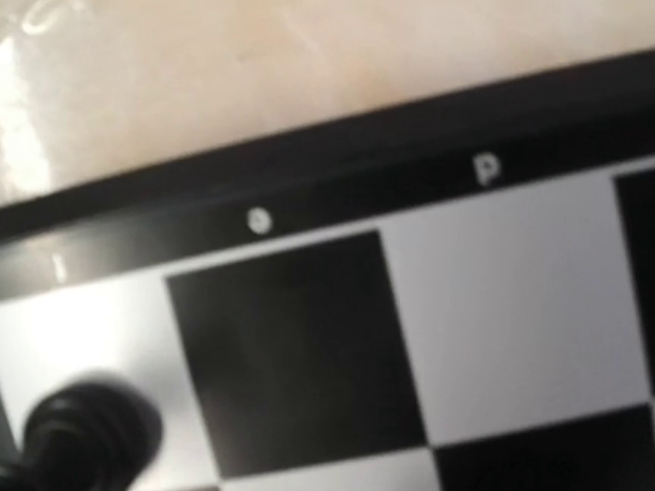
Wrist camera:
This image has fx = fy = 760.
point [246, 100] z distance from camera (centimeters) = 11.8
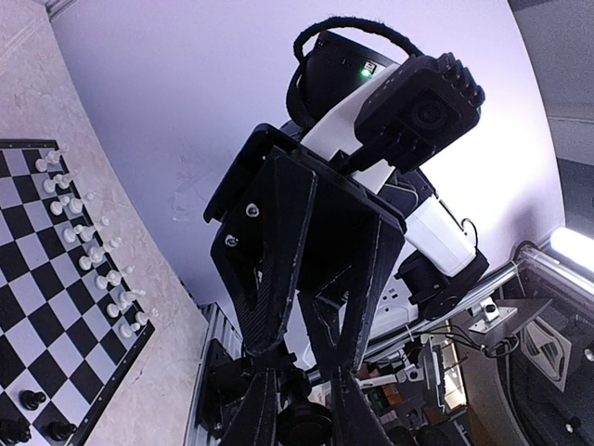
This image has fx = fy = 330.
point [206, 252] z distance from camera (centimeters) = 64.1
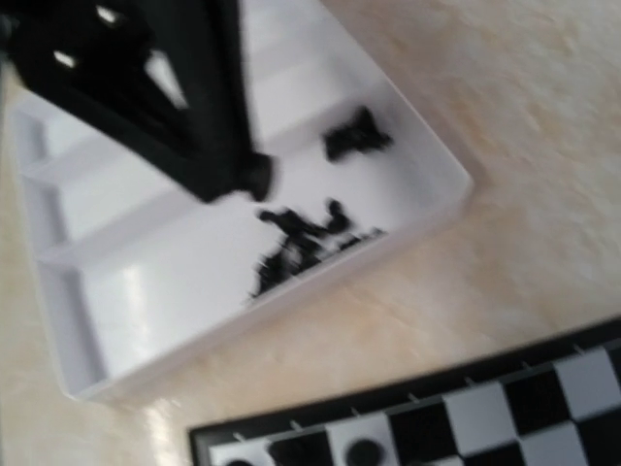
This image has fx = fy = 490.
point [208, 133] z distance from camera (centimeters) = 14.1
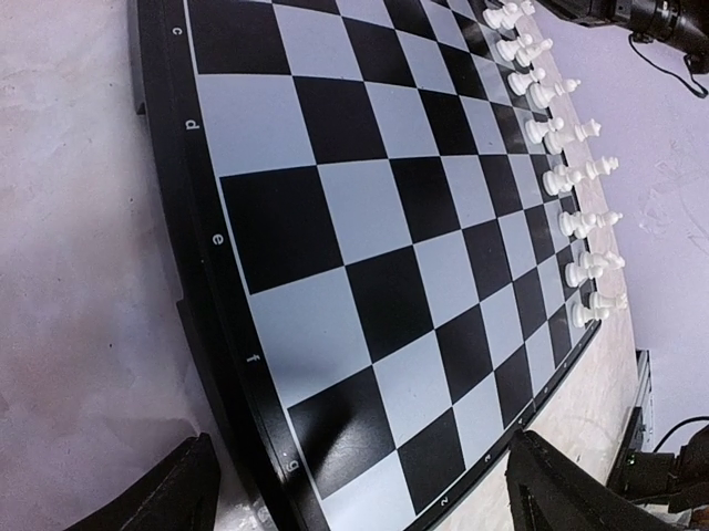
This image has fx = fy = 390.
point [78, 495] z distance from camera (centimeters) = 7.2
